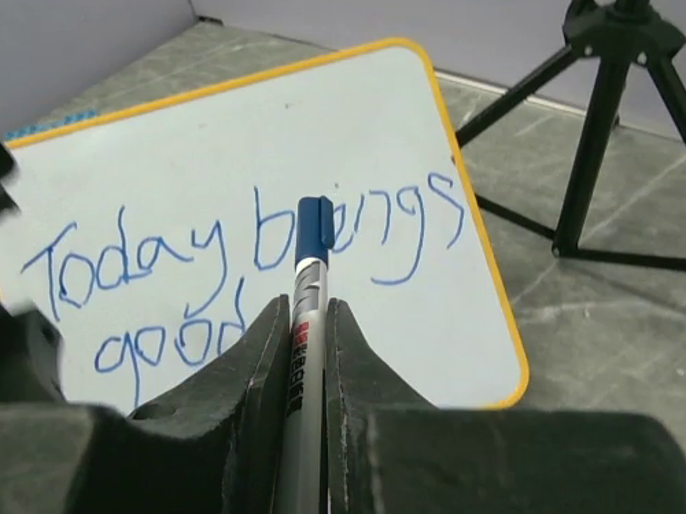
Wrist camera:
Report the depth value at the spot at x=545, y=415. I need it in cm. 3.4
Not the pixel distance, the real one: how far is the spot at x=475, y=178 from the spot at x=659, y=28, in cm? 26.7
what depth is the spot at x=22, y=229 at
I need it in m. 0.378
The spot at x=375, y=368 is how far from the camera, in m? 0.098
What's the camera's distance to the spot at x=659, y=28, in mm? 323
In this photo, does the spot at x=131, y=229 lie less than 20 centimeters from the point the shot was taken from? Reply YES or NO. NO.
